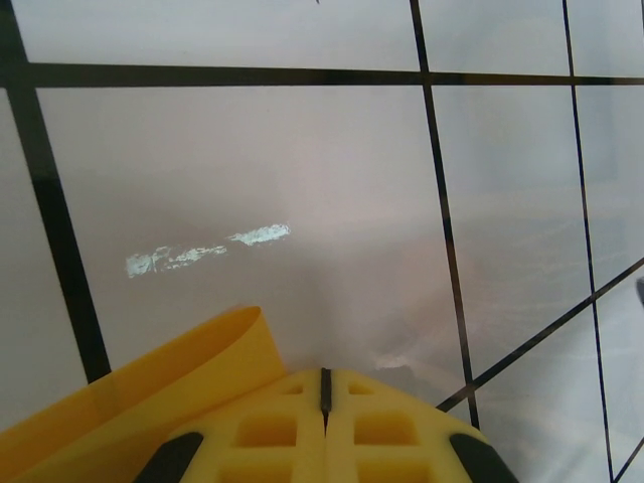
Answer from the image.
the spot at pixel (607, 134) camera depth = 8 inches
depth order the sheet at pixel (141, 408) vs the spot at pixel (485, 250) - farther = The spot at pixel (485, 250)
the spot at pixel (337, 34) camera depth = 4 inches
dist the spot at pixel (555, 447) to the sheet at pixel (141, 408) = 7 inches
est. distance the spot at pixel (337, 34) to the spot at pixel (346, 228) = 2 inches
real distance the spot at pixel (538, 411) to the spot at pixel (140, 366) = 6 inches
